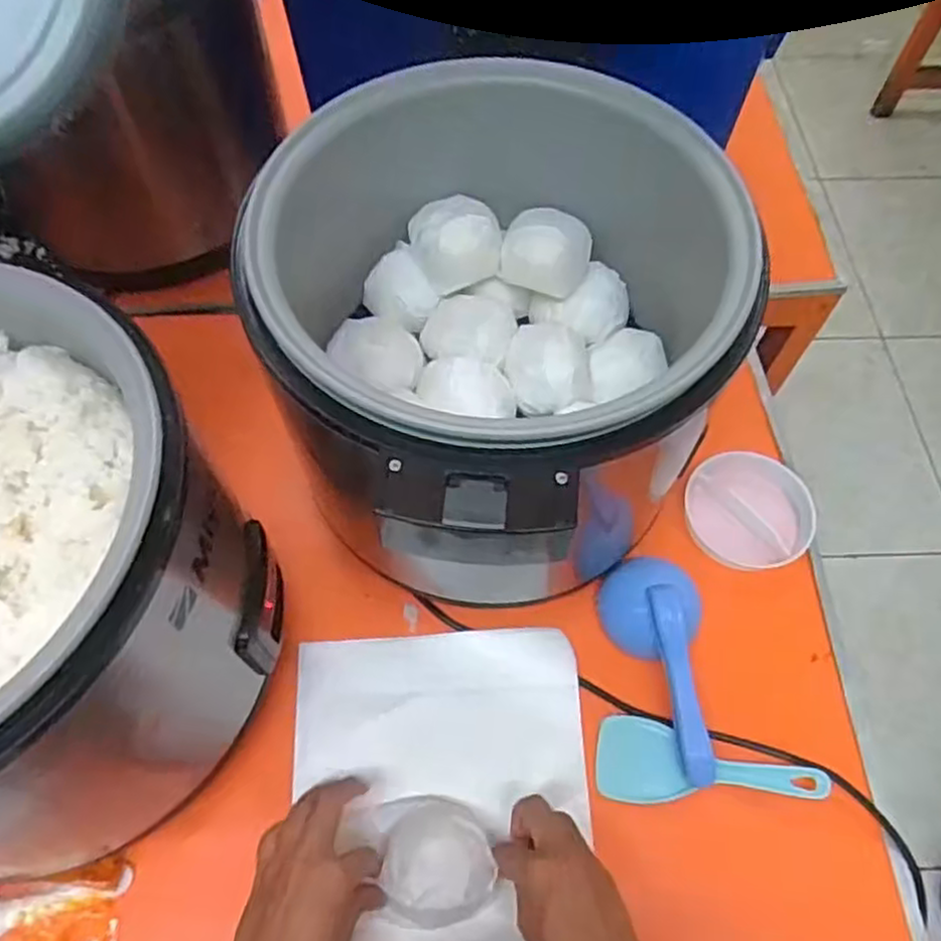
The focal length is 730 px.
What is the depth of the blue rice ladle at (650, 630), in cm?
65.2
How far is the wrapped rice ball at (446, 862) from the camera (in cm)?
58.5
